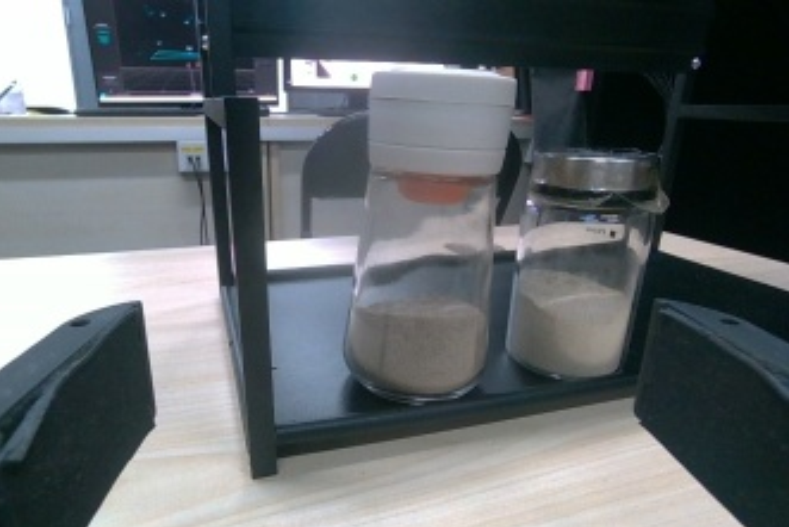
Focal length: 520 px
Is the white cap at column 439, row 125 narrow enough for the robot's fingers, which open to 7 cm? Reply YES or NO.
YES
In relation to the metal cap at column 597, row 172, is the white cap at column 439, row 125 right or left in the image?
Left
